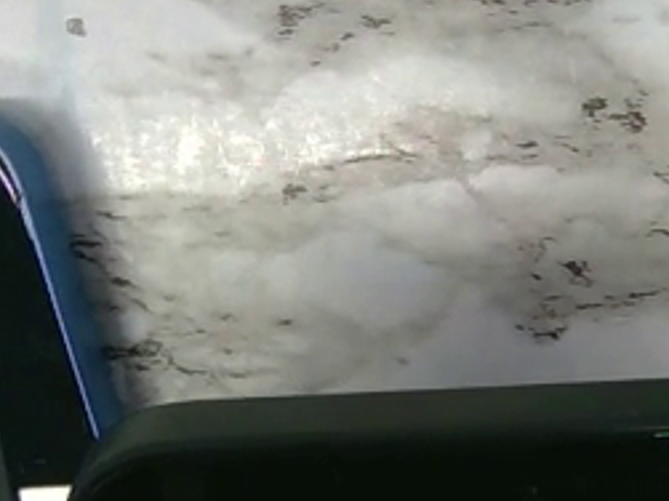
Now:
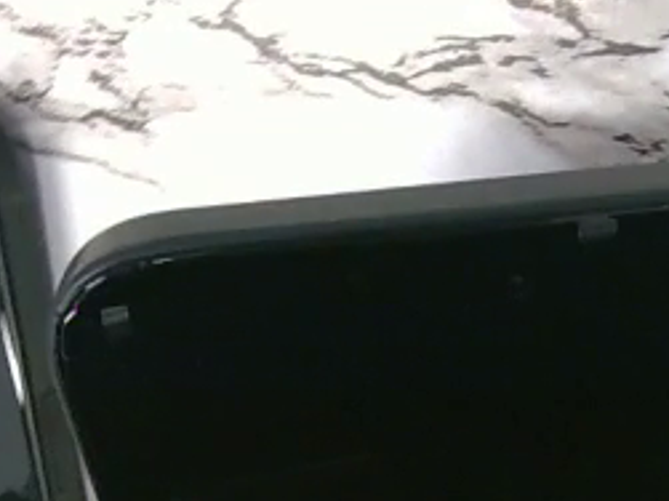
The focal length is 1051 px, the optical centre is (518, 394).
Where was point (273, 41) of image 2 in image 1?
out of view
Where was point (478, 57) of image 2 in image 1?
out of view
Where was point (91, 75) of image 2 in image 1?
out of view
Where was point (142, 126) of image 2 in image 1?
out of view
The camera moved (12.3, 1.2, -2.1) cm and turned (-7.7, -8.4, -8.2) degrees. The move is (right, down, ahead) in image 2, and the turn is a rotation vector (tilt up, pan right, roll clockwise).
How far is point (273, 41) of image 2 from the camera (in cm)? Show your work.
In image 1: out of view, so can't triangulate
Depth by eye ≈ 14.1 cm
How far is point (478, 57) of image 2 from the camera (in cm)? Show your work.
In image 1: out of view, so can't triangulate
Depth by eye ≈ 13.6 cm
